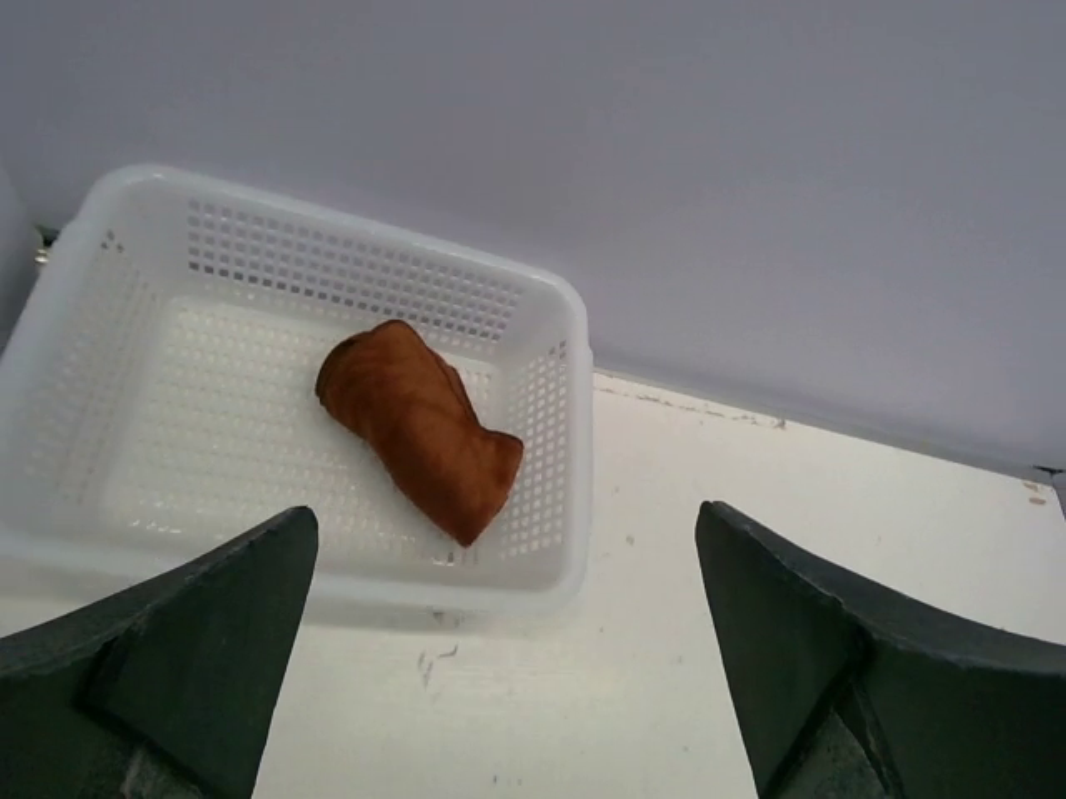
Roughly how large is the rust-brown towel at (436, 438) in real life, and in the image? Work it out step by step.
Real span ≈ 16.7 cm
Opposite edges: (345, 341), (501, 508)
Apparent span = √((501 - 345)² + (508 - 341)²) = 229 px
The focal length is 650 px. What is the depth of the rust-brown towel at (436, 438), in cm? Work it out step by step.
Distance = focal length · real span / apparent span = 650 · 16.7 / 229 = 47.4 cm
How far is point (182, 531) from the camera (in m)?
0.44
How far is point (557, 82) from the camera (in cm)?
35.9
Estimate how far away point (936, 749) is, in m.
0.06
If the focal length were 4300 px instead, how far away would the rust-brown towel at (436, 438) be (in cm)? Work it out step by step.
Distance = focal length · real span / apparent span = 4300 · 16.7 / 229 = 313.6 cm
